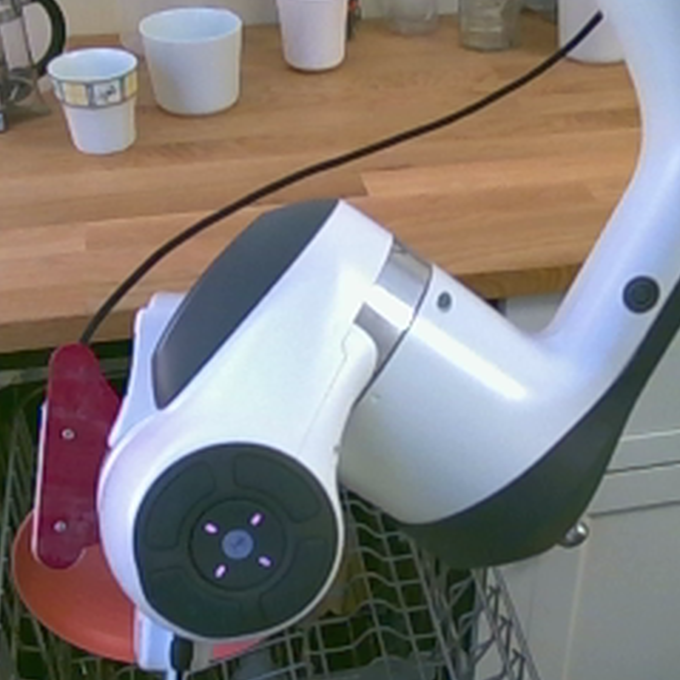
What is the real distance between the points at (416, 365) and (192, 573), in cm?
11.7
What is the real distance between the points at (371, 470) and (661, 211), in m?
0.150
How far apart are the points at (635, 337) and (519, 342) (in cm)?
4.8
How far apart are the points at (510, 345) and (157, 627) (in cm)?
22.9
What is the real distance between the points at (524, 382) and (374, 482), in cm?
7.2
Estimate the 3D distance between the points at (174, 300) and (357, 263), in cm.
16.4
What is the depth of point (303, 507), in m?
0.383
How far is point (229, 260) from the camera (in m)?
0.426
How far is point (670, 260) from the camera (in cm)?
42.6
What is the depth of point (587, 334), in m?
0.444
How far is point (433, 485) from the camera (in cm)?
44.3
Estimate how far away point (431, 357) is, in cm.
43.0
